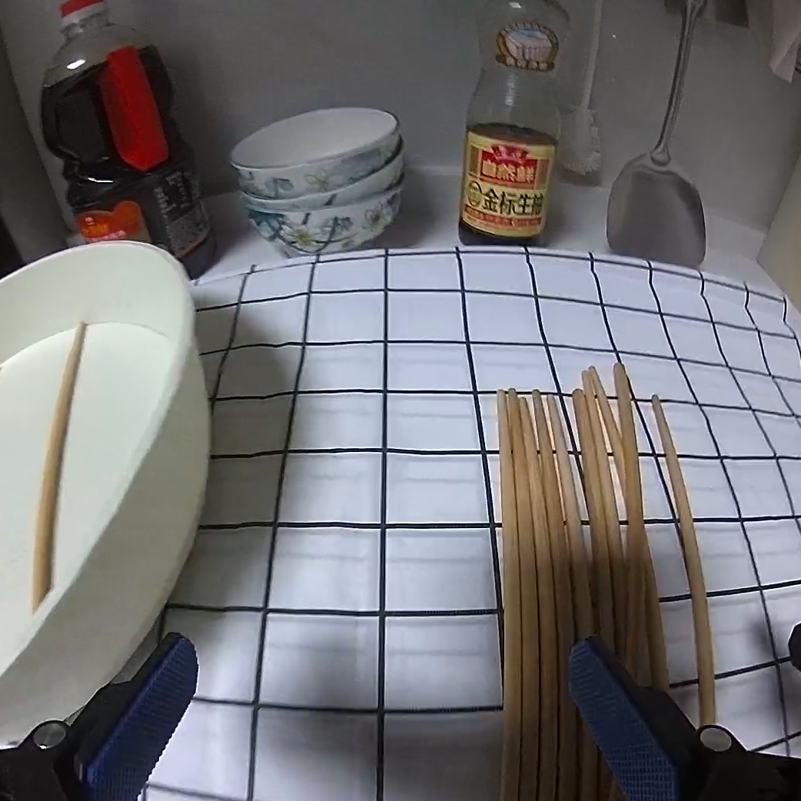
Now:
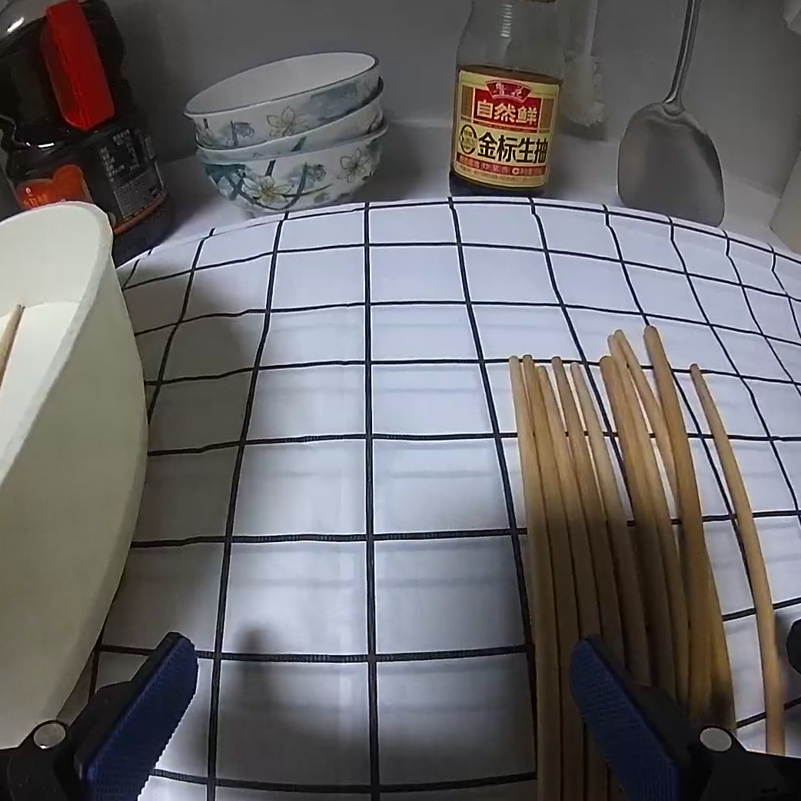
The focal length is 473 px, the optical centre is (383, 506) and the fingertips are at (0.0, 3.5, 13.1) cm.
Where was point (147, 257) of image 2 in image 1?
[195, 286]
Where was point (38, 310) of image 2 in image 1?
[102, 328]
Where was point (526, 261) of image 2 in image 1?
[519, 306]
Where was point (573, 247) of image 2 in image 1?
[560, 293]
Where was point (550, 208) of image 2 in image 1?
[543, 257]
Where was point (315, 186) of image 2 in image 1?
[343, 234]
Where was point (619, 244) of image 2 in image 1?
[600, 289]
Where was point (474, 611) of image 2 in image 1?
[461, 582]
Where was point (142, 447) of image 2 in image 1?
[207, 453]
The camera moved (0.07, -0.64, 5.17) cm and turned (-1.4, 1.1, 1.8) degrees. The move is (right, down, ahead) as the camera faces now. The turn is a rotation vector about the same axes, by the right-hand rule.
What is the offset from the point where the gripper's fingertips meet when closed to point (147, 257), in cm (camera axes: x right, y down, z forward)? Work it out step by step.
Same point in image 1: (195, 286)
Lens distortion: too large to triangulate
Depth ≈ 23.3 cm
Right of the camera ≈ -14.5 cm
Down from the camera ≈ -15.2 cm
From the fingertips = (right, down, depth) - fingertips = (-14.5, -15.2, 23.3) - (0.0, 3.5, 13.1) = (-14.5, -18.7, 10.2) cm
If I closed now, would that point be between the fingertips? no
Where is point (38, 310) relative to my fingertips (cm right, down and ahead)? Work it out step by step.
Same point in image 1: (102, 328)
Lens distortion: too large to triangulate
Depth ≈ 19.3 cm
Right of the camera ≈ -19.2 cm
Down from the camera ≈ -10.9 cm
From the fingertips = (right, down, depth) - fingertips = (-19.2, -10.9, 19.3) - (0.0, 3.5, 13.1) = (-19.2, -14.4, 6.2) cm
If I closed now, would that point be between the fingertips? no
